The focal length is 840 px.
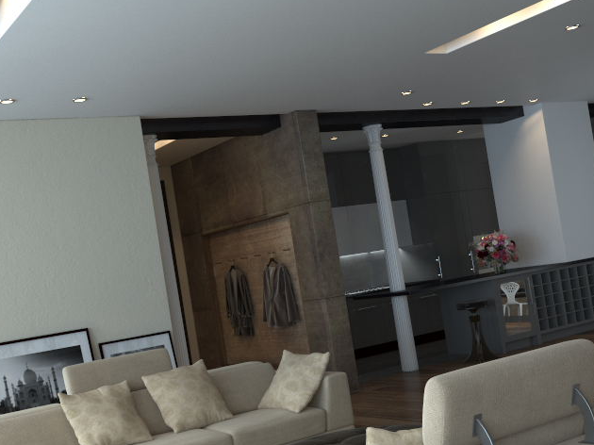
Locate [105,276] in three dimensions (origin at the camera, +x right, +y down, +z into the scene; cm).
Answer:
(-170, 48, 730)

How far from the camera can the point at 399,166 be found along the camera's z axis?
43.1 ft

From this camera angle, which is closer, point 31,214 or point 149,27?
point 149,27

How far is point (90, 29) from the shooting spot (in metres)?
5.10

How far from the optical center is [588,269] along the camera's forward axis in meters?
11.4

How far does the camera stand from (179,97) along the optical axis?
23.9 ft

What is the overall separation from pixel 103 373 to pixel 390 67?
3.75m

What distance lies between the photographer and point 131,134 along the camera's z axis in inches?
301

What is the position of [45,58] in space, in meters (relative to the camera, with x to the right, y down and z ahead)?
(-1.67, -1.09, 5.51)

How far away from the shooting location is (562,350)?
3.01 m

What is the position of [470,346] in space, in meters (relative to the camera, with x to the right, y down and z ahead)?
(2.14, 1.55, 10.53)

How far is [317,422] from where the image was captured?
5718 mm

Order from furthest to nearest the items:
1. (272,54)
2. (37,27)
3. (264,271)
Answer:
(264,271) > (272,54) > (37,27)

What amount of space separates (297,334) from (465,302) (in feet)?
6.74

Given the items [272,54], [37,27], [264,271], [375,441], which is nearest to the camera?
[375,441]

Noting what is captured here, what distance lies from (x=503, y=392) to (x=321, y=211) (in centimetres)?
603

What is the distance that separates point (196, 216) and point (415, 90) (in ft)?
11.1

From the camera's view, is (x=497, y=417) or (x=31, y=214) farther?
(x=31, y=214)

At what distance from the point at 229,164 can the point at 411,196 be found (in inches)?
160

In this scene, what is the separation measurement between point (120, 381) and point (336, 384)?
151 centimetres

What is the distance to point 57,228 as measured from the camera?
23.3 ft

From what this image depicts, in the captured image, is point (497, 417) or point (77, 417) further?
point (77, 417)

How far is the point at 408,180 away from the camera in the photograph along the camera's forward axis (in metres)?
13.1
